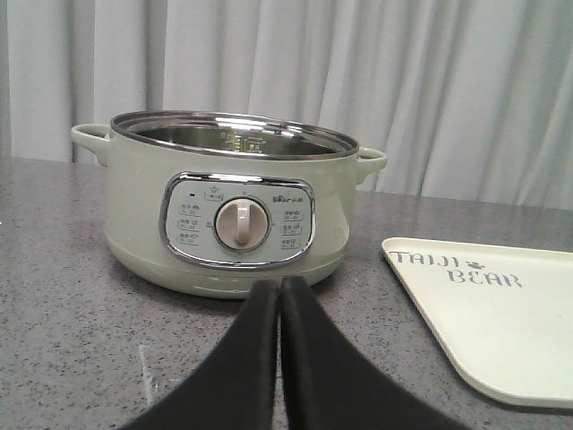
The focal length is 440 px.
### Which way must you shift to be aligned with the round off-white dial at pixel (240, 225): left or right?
left

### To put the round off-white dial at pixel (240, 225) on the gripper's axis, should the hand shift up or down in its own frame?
down

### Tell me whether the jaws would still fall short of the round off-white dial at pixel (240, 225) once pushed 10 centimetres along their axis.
yes

